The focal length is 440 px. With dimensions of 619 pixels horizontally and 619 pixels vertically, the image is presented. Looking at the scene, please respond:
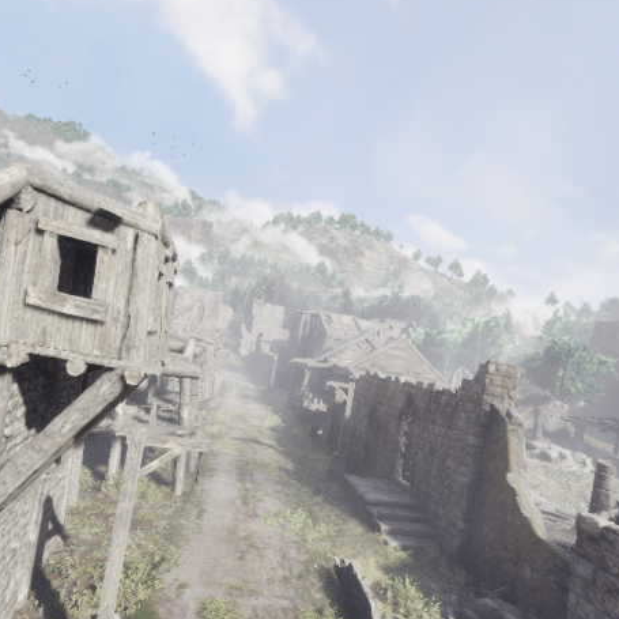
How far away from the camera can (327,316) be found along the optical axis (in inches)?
2432

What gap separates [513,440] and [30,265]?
45.6 ft

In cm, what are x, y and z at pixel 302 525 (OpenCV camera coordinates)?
(-25, 754, 1476)

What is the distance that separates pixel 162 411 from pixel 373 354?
1892cm

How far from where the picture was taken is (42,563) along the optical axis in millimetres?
10337

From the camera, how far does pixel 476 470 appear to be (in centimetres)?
1479

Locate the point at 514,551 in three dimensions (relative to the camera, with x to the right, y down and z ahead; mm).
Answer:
(5941, 7072, 12615)

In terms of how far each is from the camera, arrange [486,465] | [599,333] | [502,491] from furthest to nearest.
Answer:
[599,333]
[486,465]
[502,491]

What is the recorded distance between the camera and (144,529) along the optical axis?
13.0 metres

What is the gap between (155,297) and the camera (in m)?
9.33

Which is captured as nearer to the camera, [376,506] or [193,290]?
[376,506]

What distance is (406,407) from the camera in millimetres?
20322

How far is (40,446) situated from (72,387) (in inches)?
169

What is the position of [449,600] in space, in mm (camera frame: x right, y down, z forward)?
(4032, 8453, 12407)

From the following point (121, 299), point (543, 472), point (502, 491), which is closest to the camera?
point (121, 299)

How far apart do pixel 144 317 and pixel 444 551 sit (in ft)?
44.5

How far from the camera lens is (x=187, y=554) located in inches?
467

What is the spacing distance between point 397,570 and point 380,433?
8.92 meters

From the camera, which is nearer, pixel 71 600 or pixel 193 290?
pixel 71 600

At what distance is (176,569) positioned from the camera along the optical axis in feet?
36.5

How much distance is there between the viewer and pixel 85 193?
760 centimetres

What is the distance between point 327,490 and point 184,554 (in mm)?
8836

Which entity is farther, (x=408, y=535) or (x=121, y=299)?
(x=408, y=535)
